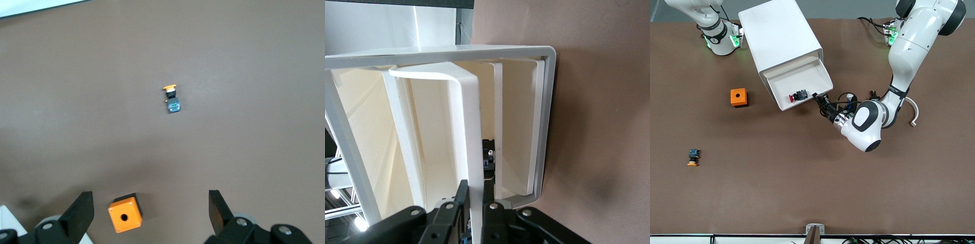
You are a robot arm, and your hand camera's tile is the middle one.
- Is it more than 30 cm from the camera to the point at (466, 139)? Return a boolean.
- False
- Is it more than 24 cm from the camera to the button at pixel (488, 158)? Return a boolean.
- True
- Is it more than 50 cm from the camera to the point at (566, 20)? Return a boolean.
- False
- Is it more than 23 cm from the camera to the point at (435, 159)? Return a boolean.
- True
- Is it more than 8 cm from the camera to the point at (531, 209)? Return a boolean.
- True
- Is it more than 32 cm from the camera to the point at (446, 174)? Return a boolean.
- True
- How much distance separates the camera from the point at (383, 206)?
- The camera is 31.9 cm from the point at (383, 206).
